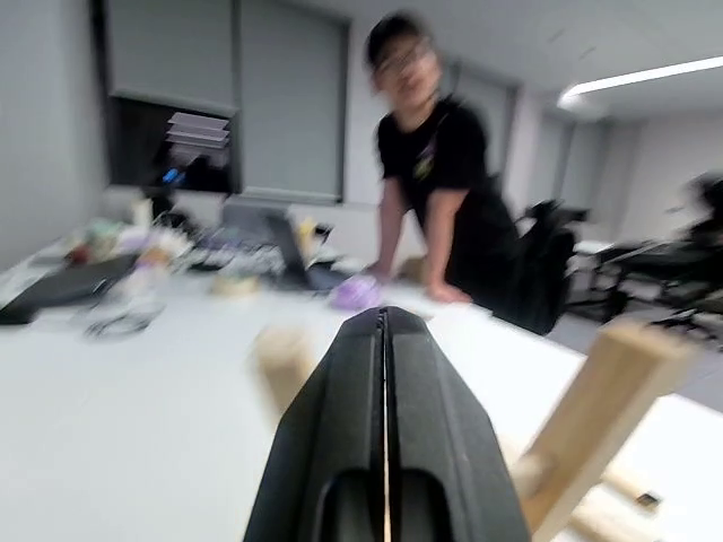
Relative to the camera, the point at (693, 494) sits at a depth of 37 centimetres.
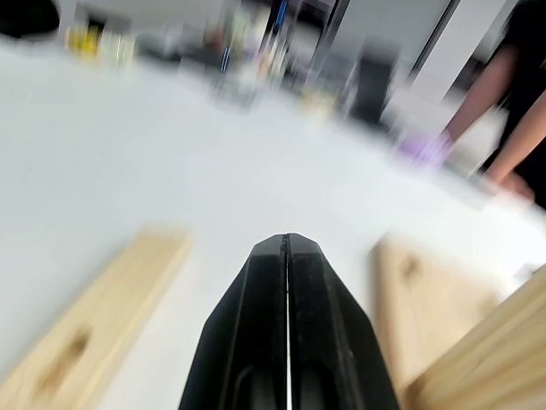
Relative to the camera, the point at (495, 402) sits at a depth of 12 centimetres.
